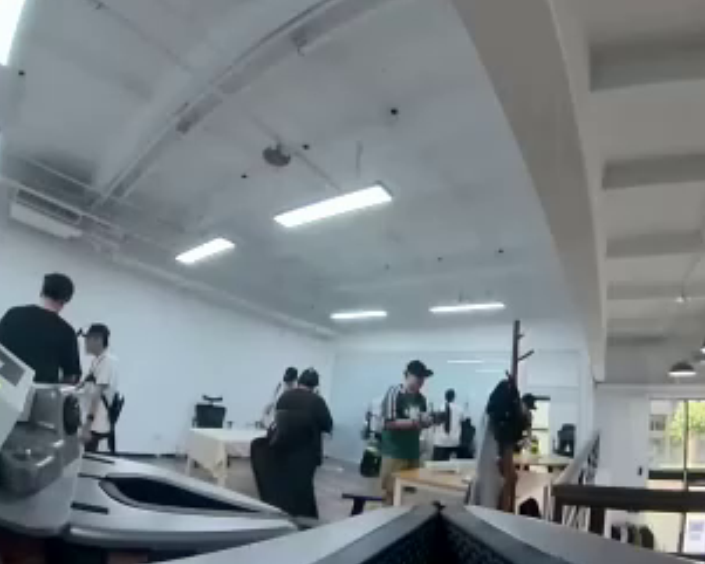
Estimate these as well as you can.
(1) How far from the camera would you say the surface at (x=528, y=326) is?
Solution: 215.8 in
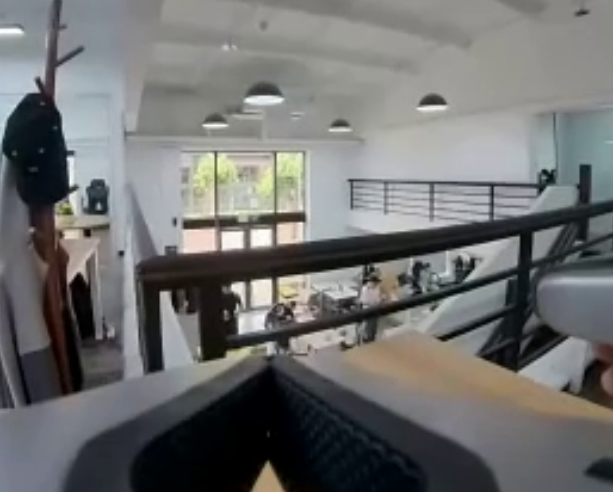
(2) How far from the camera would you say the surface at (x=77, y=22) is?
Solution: 141.0 in
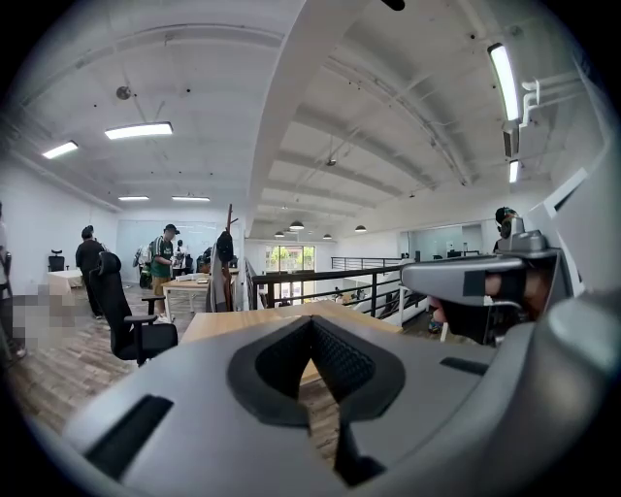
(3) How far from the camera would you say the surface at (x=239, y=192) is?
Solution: 199.1 in
